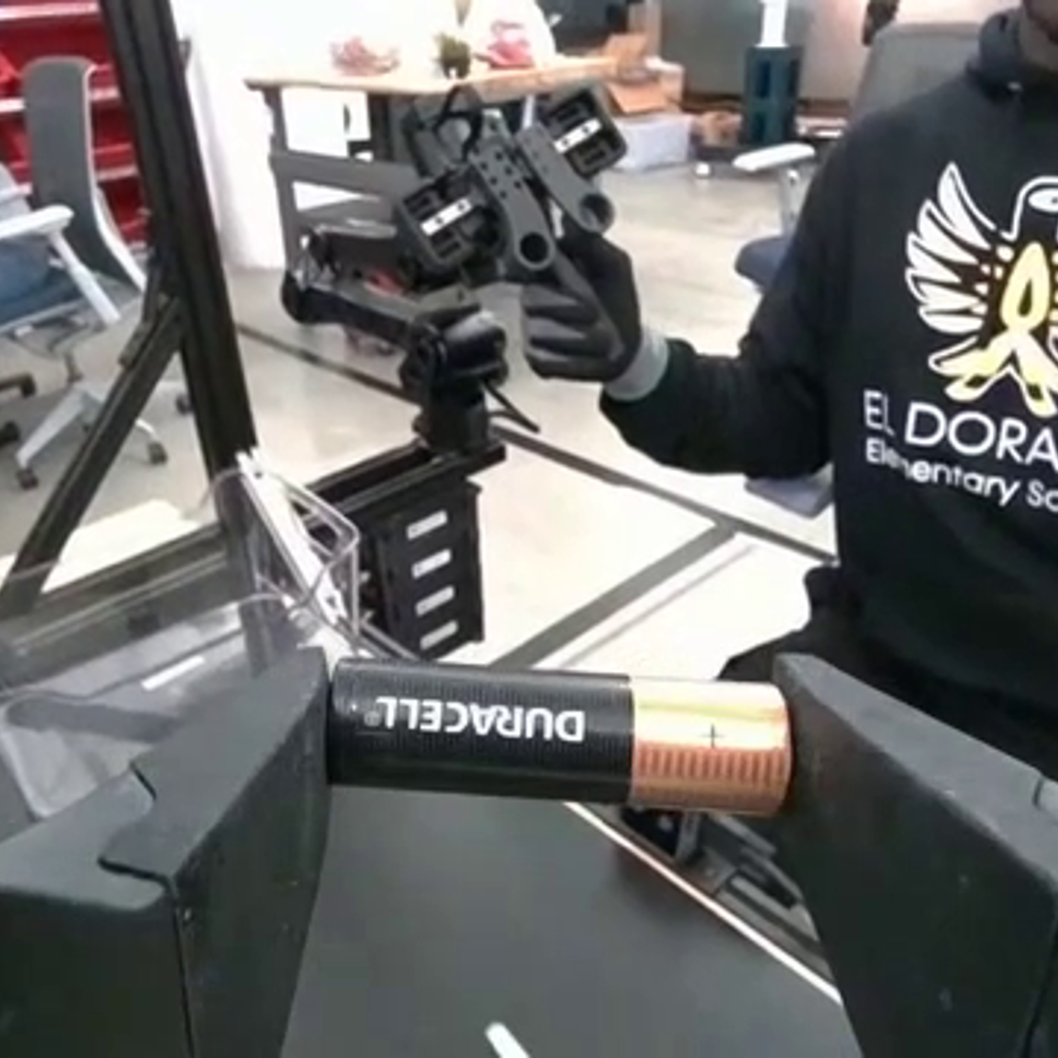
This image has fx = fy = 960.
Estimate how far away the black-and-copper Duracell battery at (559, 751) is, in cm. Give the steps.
Real size ~ 1.3 cm
Edges: (556, 798), (564, 675)
Size in the image = sqrt((564 - 556)**2 + (798 - 675)**2) = 123 px
Depth = focal length * real size / size in the image = 960 * 1.3 / 123 = 10.1 cm
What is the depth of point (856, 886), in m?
0.084
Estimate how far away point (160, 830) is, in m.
0.065
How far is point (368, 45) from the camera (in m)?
3.645
